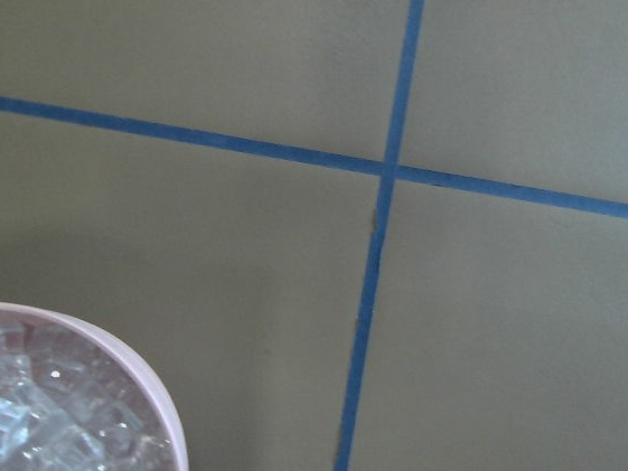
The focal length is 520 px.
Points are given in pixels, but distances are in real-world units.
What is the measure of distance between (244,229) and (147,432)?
0.14 metres

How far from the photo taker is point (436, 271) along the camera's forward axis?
36.0 cm

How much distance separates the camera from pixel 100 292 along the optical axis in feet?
1.19

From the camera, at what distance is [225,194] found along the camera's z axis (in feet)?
1.20

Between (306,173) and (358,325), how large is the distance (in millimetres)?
112

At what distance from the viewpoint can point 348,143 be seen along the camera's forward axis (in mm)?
365

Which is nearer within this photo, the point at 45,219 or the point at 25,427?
the point at 25,427

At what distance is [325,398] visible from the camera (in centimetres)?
35.7

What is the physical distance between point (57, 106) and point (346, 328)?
0.837 ft

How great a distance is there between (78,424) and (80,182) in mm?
162

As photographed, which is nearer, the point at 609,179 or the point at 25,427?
the point at 25,427

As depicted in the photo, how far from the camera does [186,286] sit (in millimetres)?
362

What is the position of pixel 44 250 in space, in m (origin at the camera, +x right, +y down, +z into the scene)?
(-0.187, 0.010, 0.365)

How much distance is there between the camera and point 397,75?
14.42 inches

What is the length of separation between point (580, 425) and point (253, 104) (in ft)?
1.05

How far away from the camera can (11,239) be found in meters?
0.36

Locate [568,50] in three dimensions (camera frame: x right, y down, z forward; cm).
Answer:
(18.1, -13.2, 36.5)

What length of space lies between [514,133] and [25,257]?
1.159ft

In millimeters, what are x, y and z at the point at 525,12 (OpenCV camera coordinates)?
(151, -159, 366)

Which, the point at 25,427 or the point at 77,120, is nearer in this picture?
the point at 25,427

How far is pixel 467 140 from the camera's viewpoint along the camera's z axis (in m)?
0.36
